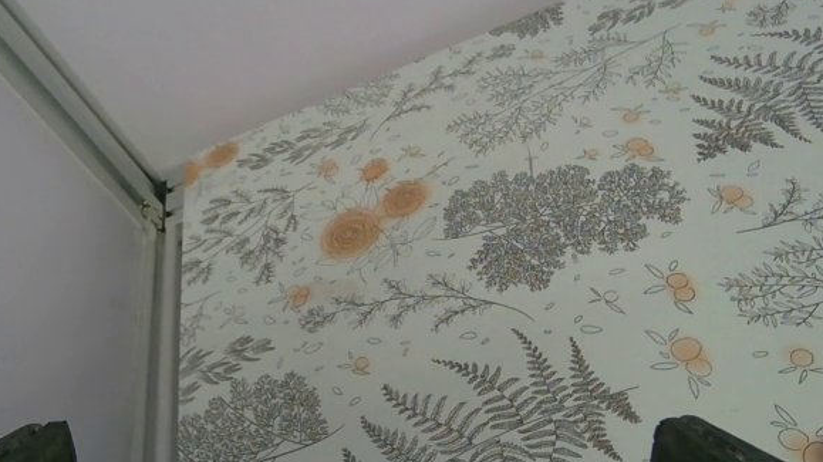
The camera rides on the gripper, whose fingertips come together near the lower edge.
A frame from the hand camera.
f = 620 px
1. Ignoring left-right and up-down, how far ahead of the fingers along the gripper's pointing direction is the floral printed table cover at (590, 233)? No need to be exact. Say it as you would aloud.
Twenty-three centimetres.
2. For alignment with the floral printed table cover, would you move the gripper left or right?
Right.
